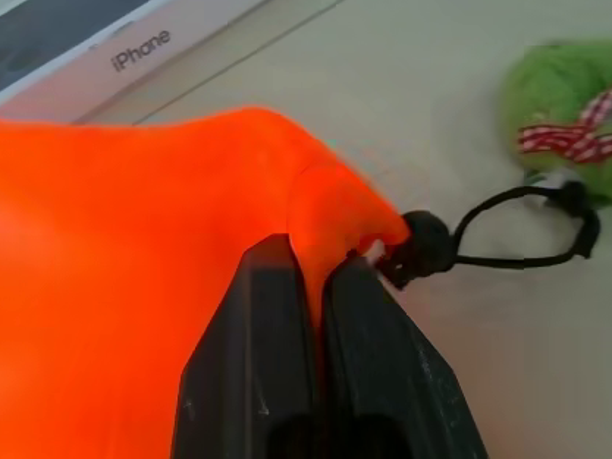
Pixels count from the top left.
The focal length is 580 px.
Operator: Could you estimate how far point x=498, y=163 is from the camera (inches)? A rough figure will do.
Robot: It's about 7 inches away.
Operator: Can you tell if point x=118, y=25 is more than 12 inches away from the camera? Yes or no?
Robot: No
Operator: Between point x=581, y=69 and point x=344, y=132, which is nearer the lens?
Robot: Pretty sure it's point x=581, y=69.
Operator: Estimate depth: point x=325, y=2. [inches] A rough figure will do.
Robot: I'd say 10 inches.
